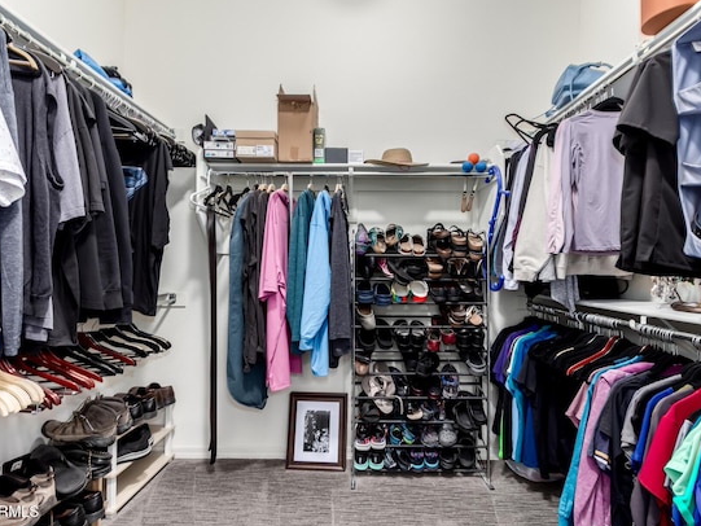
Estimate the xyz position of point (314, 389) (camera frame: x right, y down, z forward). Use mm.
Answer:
(-235, 827, 2756)

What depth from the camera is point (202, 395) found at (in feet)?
9.14

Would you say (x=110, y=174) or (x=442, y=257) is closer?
(x=110, y=174)

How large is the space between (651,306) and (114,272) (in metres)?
2.24

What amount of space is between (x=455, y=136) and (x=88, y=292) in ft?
7.46

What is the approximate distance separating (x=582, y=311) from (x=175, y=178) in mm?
2584

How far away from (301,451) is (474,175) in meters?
2.04

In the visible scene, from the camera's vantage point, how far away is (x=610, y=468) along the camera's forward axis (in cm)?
139

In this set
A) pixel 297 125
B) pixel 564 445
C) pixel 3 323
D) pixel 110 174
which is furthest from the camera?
pixel 297 125

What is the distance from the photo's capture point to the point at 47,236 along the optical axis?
50.8 inches

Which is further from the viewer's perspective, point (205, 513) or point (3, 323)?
point (205, 513)

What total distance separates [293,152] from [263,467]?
1.93 m

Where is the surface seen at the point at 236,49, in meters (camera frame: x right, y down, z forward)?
(-0.76, -1.43, 2.81)

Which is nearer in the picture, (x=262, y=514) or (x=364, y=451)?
(x=262, y=514)

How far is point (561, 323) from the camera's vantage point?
2338mm

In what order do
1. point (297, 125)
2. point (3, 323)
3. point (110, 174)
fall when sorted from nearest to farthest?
point (3, 323) < point (110, 174) < point (297, 125)

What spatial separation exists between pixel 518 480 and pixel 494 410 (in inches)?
15.7

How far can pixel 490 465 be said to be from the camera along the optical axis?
244 centimetres

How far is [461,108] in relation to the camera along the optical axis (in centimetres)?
278

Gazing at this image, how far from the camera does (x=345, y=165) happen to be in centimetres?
249

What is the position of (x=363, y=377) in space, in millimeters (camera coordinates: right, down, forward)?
(82, 705, 2581)

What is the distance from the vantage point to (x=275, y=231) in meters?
2.34

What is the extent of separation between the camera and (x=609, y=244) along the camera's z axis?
170 centimetres
